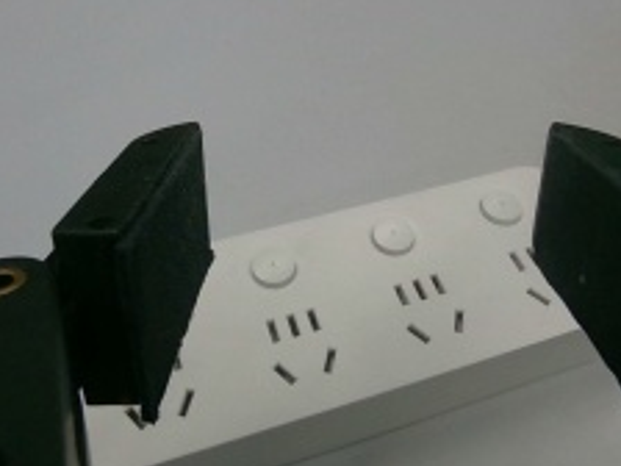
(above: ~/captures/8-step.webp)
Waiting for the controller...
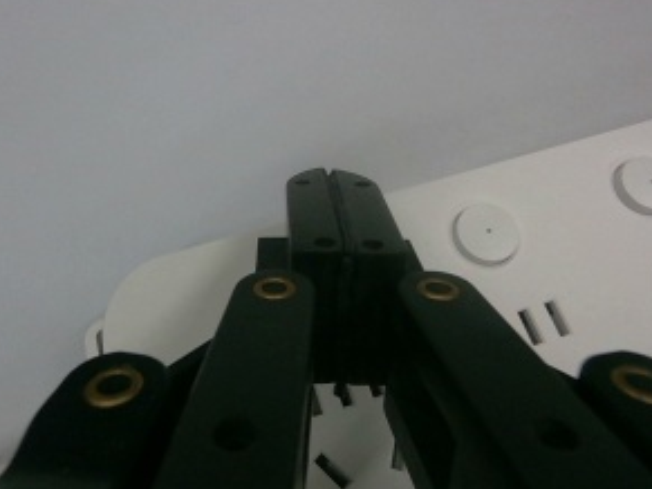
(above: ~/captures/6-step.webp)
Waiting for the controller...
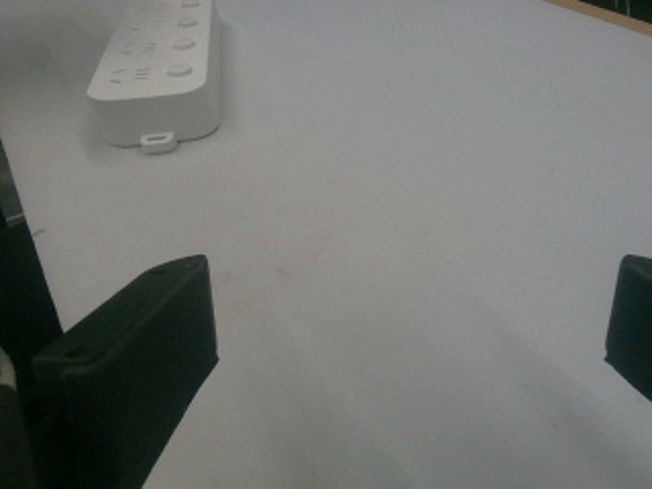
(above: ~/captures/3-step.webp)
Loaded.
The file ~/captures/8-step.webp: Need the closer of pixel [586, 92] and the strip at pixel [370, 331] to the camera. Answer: The strip at pixel [370, 331]
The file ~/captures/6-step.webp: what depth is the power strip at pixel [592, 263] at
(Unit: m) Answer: 0.11 m
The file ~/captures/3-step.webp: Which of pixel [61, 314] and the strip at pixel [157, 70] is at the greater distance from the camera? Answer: The strip at pixel [157, 70]
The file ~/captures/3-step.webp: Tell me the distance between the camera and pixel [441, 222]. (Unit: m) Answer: 0.22 m
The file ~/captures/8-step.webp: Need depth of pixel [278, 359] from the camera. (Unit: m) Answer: 0.18 m
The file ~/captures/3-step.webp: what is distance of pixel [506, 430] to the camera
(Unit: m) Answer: 0.15 m
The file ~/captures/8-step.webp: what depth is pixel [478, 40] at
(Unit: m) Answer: 0.33 m
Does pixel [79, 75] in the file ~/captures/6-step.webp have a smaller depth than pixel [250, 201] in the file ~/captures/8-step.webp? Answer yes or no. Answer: Yes
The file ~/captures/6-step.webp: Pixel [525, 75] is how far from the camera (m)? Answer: 0.17 m
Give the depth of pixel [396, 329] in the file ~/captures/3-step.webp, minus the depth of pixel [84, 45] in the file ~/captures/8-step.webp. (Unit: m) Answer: -0.15 m
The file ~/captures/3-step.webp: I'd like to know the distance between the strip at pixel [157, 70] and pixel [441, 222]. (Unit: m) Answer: 0.20 m
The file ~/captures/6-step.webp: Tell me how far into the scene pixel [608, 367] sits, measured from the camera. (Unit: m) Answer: 0.07 m
